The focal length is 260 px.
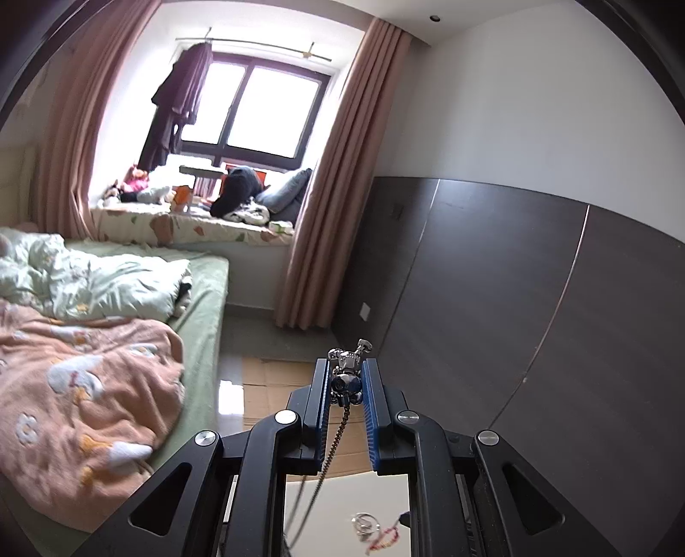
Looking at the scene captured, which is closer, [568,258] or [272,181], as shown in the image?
[568,258]

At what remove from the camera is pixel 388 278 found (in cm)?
140.6

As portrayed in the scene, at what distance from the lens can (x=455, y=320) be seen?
0.939m

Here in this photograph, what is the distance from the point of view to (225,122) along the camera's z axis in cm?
193.5

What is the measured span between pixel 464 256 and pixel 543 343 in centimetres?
46.0

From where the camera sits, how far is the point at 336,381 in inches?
4.39

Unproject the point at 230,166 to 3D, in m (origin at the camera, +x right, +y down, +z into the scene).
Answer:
(-1.089, -1.259, 2.141)

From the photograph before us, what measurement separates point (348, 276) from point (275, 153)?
4.930 feet

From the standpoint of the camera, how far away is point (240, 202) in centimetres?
179.3

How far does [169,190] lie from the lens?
175.7 centimetres

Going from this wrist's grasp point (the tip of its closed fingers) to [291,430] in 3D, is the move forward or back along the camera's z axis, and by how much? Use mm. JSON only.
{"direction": "back", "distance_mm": 57}

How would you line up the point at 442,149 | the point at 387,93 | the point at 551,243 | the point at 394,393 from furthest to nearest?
the point at 387,93 → the point at 442,149 → the point at 551,243 → the point at 394,393

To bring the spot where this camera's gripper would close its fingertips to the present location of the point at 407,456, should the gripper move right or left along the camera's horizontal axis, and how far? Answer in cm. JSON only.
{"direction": "right", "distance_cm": 1.9}

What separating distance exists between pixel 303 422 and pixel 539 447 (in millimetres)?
820

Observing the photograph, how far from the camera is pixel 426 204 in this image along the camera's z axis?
117.3 cm

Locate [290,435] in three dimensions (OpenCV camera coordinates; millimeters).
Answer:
(-17, 43, 74)

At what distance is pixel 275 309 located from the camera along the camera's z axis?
69.68 inches

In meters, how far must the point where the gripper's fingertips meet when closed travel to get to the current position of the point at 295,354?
1.536

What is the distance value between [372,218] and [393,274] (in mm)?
486

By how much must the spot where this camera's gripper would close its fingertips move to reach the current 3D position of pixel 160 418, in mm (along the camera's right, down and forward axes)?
(-376, 212, 272)

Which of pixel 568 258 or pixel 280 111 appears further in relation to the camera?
pixel 280 111

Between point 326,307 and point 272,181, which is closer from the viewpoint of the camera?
point 326,307

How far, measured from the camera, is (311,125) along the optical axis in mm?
2211

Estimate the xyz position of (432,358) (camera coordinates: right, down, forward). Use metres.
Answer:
(0.360, 0.248, 1.016)

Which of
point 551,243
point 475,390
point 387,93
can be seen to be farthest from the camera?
point 387,93

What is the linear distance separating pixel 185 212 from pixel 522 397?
2.012 meters

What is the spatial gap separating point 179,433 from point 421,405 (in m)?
0.916
